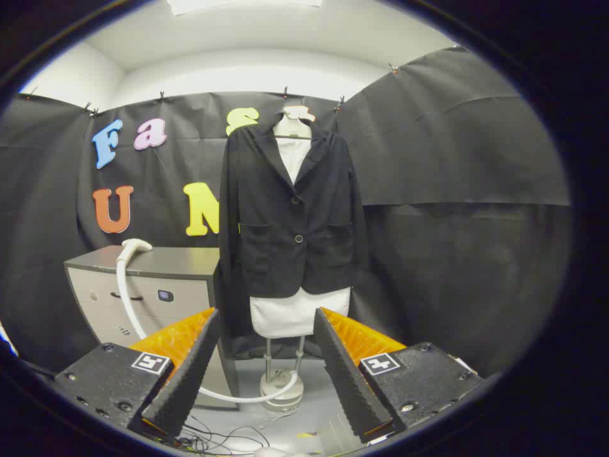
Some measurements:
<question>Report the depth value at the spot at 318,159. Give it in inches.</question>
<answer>Approximately 23in.</answer>
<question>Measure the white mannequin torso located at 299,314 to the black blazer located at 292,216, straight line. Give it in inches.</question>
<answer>Approximately 13in.</answer>
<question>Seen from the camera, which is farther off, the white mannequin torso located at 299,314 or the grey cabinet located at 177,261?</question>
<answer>The white mannequin torso.</answer>
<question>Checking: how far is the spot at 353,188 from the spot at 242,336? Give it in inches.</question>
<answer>Approximately 43in.</answer>
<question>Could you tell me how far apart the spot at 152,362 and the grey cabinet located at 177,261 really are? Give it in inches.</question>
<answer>Approximately 20in.</answer>
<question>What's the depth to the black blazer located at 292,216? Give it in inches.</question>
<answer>Approximately 23in.</answer>
